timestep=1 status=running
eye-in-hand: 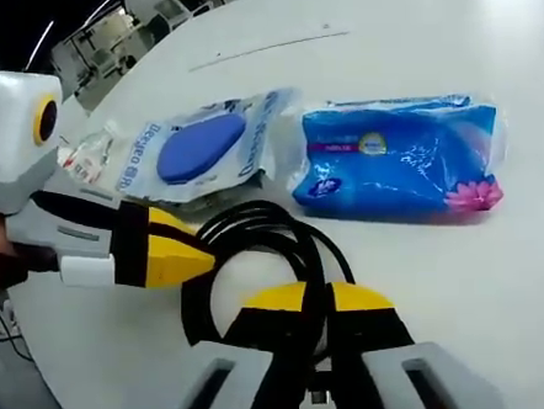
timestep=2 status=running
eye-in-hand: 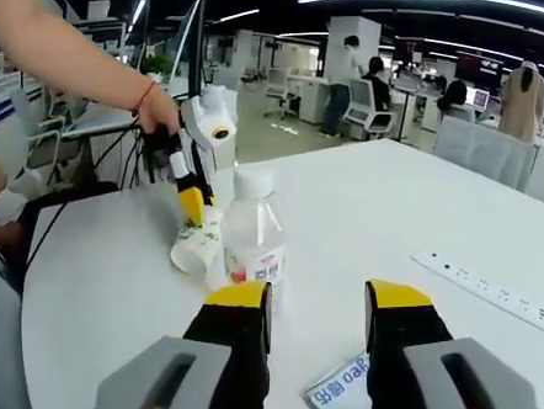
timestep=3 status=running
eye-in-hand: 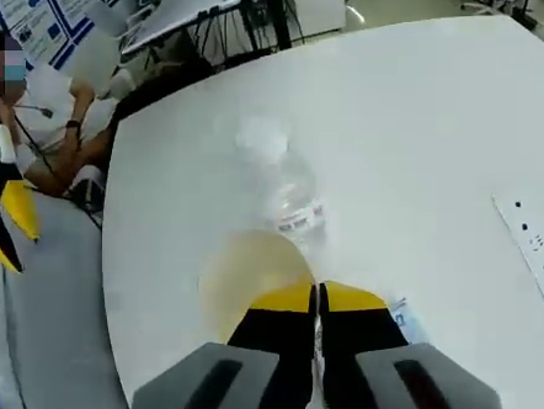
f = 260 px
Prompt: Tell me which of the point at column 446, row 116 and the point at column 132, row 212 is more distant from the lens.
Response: the point at column 132, row 212

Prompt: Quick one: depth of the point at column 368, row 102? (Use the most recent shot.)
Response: 36.5cm

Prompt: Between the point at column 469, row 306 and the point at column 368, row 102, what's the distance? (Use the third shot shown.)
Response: 32.7cm

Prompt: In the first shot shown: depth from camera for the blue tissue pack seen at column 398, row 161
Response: 14.8cm

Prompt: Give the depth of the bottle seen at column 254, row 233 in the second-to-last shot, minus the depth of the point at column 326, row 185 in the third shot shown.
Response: -10.8cm

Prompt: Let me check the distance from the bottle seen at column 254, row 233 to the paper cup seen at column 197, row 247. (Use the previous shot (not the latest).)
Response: 12.6cm

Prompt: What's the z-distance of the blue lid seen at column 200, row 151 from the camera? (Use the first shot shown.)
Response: 21.9cm

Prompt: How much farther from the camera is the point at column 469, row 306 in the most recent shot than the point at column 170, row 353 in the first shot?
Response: 5.7cm

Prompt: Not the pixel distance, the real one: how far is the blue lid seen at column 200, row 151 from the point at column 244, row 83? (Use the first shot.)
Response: 14.1cm

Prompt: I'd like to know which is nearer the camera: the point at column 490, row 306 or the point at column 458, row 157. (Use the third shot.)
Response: the point at column 490, row 306

